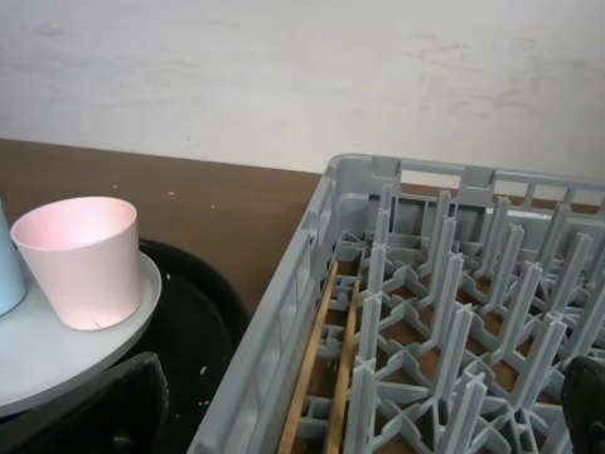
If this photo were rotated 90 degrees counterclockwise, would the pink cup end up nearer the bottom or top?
bottom

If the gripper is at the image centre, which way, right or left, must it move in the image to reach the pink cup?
left

